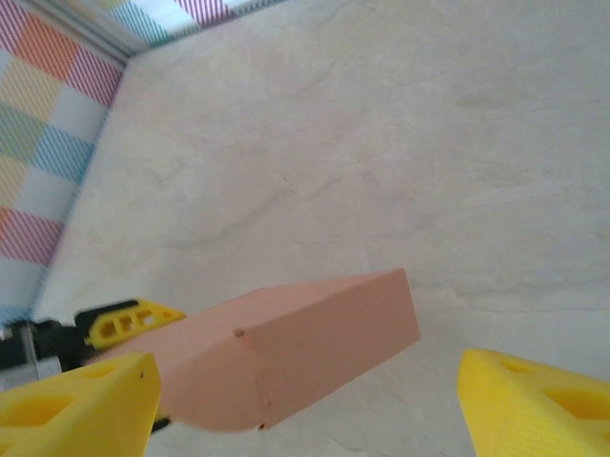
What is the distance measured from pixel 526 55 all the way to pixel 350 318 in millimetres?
257

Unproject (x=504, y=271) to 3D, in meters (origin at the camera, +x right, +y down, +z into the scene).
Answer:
(0.138, 0.028, 0.252)

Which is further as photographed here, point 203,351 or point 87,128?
point 87,128

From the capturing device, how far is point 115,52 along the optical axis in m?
0.773

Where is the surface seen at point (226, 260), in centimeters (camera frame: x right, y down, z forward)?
(-8.2, 3.4, 41.4)

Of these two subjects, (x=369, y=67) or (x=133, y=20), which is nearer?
(x=369, y=67)

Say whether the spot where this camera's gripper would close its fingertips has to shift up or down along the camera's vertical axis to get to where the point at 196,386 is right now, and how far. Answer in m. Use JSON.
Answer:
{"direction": "down", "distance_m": 0.022}

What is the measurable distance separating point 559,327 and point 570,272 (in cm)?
3.5

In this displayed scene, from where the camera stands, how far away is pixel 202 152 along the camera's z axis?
50.5 cm

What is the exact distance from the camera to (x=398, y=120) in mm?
337

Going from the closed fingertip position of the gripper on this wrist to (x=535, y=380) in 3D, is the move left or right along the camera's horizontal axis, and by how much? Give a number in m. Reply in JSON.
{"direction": "right", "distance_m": 0.044}

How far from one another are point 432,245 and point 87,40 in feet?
2.630

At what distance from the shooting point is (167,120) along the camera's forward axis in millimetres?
590

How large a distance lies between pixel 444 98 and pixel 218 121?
0.301 meters

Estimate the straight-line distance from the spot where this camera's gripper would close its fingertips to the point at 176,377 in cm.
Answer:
6.4

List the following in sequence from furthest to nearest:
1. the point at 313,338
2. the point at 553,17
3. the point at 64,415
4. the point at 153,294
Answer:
the point at 153,294, the point at 553,17, the point at 313,338, the point at 64,415

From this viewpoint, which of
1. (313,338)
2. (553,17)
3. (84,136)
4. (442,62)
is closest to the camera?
(313,338)

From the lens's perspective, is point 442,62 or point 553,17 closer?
point 553,17

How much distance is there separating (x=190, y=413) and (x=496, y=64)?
0.325 m

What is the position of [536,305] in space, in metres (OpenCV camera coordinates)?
(0.149, 0.048, 0.235)

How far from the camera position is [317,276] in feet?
1.110

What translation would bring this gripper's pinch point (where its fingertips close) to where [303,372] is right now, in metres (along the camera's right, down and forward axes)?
(0.000, 0.025, 0.064)

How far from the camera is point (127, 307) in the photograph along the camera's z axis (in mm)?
253

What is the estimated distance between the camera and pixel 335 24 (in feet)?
1.395

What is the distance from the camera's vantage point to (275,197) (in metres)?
0.399

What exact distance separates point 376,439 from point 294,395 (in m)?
0.152

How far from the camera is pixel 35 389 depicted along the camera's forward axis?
0.072 meters
